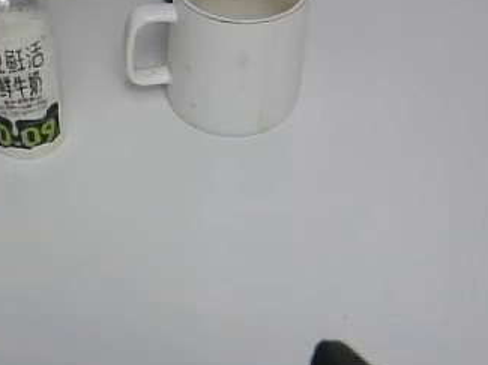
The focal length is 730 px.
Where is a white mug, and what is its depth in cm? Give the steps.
Position in the image: (236, 36)
Edge pixels: (126, 26), (303, 50)
Size in pixels = √((303 − 126)² + (50 − 26)²) = 179 px
Physical size ≈ 10.8 cm
Distance from the camera = focal length × physical size / size in pixels = 730 × 10.8 / 179 = 44.0 cm
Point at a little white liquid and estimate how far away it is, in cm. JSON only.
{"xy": [9, 44], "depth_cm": 40.1}
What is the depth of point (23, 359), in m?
0.382
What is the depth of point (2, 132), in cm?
45.1
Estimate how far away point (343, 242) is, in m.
0.423
